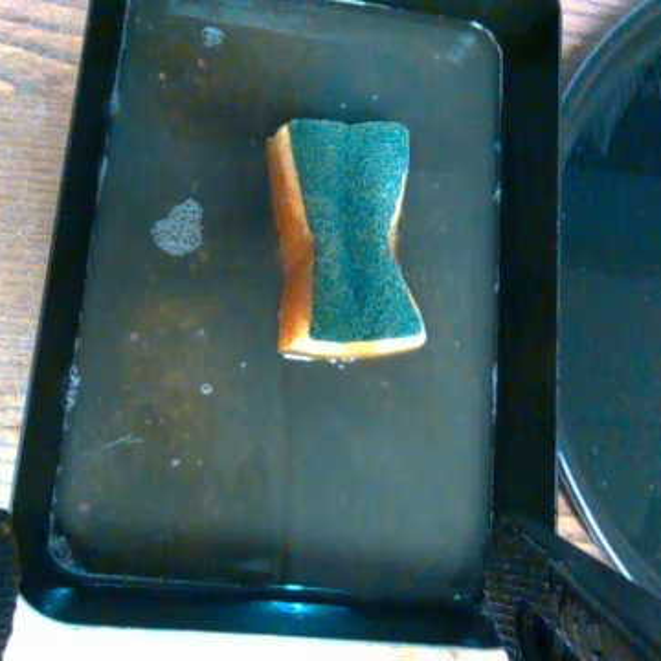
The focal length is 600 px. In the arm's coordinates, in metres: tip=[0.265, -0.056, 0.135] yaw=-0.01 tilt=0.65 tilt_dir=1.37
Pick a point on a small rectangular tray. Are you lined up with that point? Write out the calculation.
Small rectangular tray: pixel (257, 606)
Where the gripper would land if lowered straight down: (198, 480)
Gap right in the image ≈ 0.023 m
Gap up in the image ≈ -0.046 m
Image right, in the arm's axes = (cos(yaw), sin(yaw)) = (cos(-0.01), sin(-0.01)) = (1.000, -0.010)
Image up, in the arm's axes = (-sin(yaw), cos(yaw)) = (0.010, 1.000)
Move = gap right · image right + gap up · image up = 0.023 · (1.000, -0.010) + (-0.046) · (0.010, 1.000) = (0.023, -0.046) m
Goal = tip + move = (0.265, -0.056) + (0.023, -0.046) = (0.288, -0.102) m
Length of the move = √(0.023² + (-0.046)²) = 0.051 m
Lined up (within 0.02 m)? 0.051 ≥ 0.02, so no
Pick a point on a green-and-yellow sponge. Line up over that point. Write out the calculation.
Green-and-yellow sponge: pixel (349, 234)
Where the gripper would land if lowered straight down: (198, 480)
Gap right in the image ≈ 0.054 m
Gap up in the image ≈ 0.094 m
Image right, in the arm's axes = (cos(yaw), sin(yaw)) = (cos(-0.01), sin(-0.01)) = (1.000, -0.010)
Image up, in the arm's axes = (-sin(yaw), cos(yaw)) = (0.010, 1.000)
Move = gap right · image right + gap up · image up = 0.054 · (1.000, -0.010) + 0.094 · (0.010, 1.000) = (0.055, 0.093) m
Goal = tip + move = (0.265, -0.056) + (0.055, 0.093) = (0.320, 0.037) m
Length of the move = √(0.055² + 0.093²) = 0.108 m
Lined up to begin with (within 0.02 m)? 0.108 ≥ 0.02, so no
